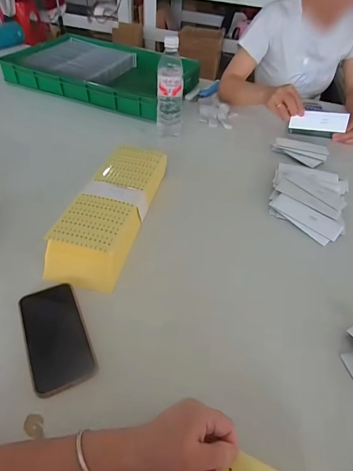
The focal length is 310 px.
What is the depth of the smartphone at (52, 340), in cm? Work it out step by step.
Edges: (37, 291), (67, 389)
Physical span across the view ≈ 14.1 cm
Span in pixels = sqrt((67 - 37)^2 + (389 - 291)^2) = 102 px
Depth = focal length * physical span / span in pixels = 310 * 14.1 / 102 = 42.9 cm
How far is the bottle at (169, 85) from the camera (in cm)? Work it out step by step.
Edges: (171, 35), (169, 135)
Physical span across the view ≈ 25.0 cm
Span in pixels = sqrt((171 - 169)^2 + (135 - 35)^2) = 100 px
Depth = focal length * physical span / span in pixels = 310 * 25.0 / 100 = 77.5 cm
